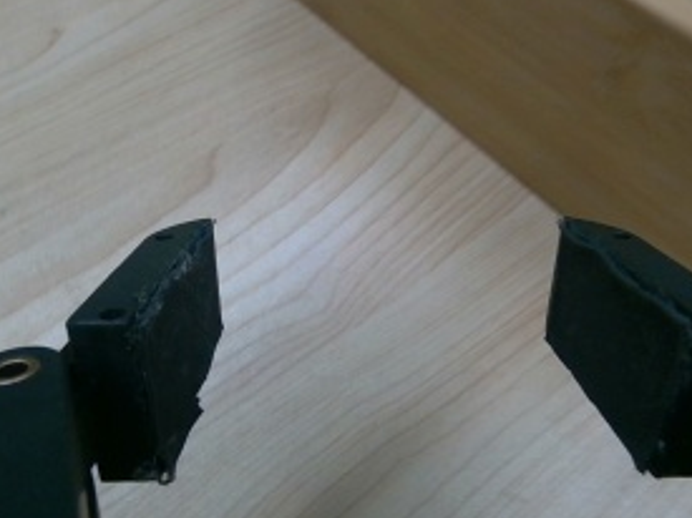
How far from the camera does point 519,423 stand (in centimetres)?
14.8

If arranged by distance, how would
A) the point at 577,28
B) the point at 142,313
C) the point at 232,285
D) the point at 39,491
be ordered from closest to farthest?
the point at 39,491, the point at 142,313, the point at 577,28, the point at 232,285

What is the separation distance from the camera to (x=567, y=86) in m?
0.15

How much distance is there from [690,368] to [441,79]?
0.15m

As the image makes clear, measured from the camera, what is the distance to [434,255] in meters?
0.17

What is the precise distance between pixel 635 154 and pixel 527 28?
47mm

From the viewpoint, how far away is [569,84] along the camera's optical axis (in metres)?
0.15

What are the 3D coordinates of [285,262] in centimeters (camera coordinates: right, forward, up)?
(-1.9, 17.2, -0.1)

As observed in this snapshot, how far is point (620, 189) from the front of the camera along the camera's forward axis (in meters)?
0.16

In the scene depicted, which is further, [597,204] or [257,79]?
[257,79]

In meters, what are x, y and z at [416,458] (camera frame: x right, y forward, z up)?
(0.019, 0.143, -0.053)

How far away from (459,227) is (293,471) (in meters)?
0.09

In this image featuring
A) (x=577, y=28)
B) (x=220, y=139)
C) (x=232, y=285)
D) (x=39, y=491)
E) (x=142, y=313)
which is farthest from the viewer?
(x=220, y=139)

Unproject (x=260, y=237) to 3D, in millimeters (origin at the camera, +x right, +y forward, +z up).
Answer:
(-28, 177, 7)

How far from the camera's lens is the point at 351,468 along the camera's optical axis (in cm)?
14.1

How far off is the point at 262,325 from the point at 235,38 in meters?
0.13

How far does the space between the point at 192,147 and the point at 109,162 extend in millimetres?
29

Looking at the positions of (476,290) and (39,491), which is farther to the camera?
(476,290)

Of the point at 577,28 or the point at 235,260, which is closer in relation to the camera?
the point at 577,28

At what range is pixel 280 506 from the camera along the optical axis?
13.6 centimetres

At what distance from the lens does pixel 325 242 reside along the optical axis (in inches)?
6.96

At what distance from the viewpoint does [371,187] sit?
0.620 feet

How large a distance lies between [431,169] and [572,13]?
67 mm
